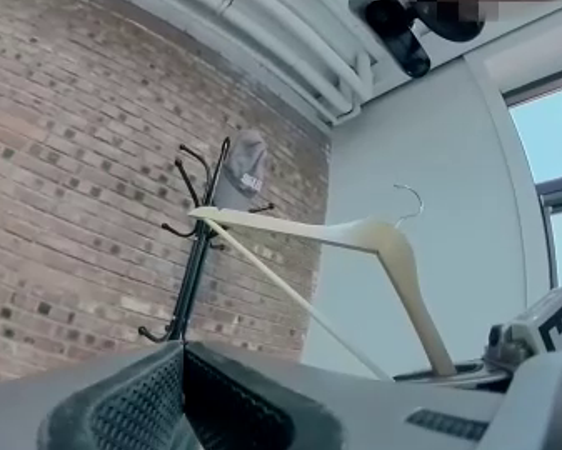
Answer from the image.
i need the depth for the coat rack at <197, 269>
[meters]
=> about 0.709m
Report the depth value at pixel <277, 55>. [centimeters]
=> about 129.5cm
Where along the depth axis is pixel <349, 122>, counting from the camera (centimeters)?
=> about 191.2cm
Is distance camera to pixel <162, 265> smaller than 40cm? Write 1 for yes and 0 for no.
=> 0
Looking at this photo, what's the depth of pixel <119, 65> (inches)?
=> about 33.7in
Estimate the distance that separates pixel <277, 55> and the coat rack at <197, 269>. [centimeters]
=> about 125.3cm
